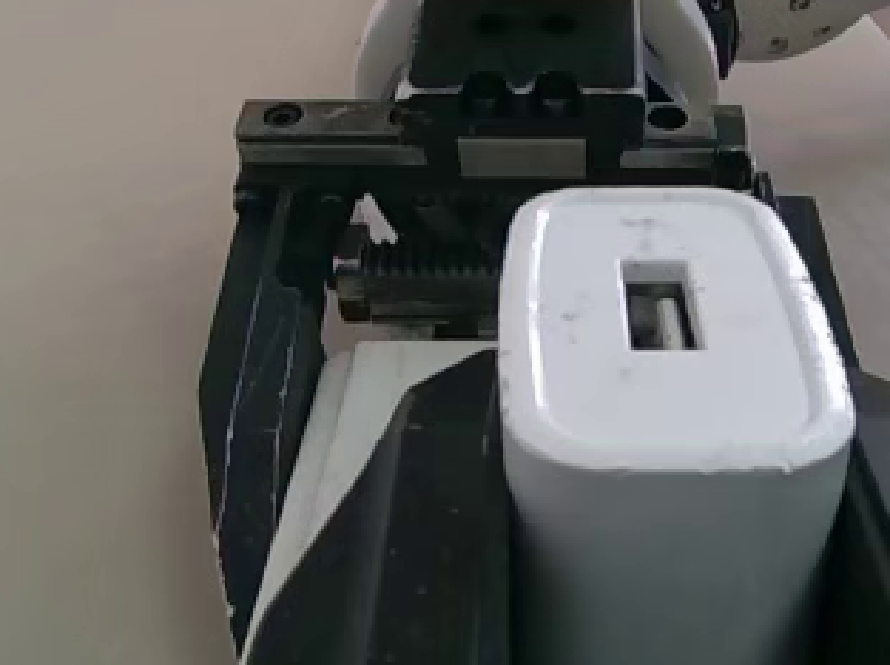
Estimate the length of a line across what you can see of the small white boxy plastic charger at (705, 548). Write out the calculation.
Physical size ≈ 1.9 cm
Endpoints: (516, 548), (823, 548)
Apparent size = 823 − 516 = 307 px
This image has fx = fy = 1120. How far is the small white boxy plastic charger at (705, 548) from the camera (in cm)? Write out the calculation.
Distance from the camera = focal length × physical size ÷ apparent size = 1120 × 1.9 ÷ 307 = 6.9 cm
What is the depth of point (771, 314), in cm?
7.9
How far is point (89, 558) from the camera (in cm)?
17.5
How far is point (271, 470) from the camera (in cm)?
14.5
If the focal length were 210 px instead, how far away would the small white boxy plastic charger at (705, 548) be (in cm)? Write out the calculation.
Distance from the camera = focal length × physical size ÷ apparent size = 210 × 1.9 ÷ 307 = 1.3 cm
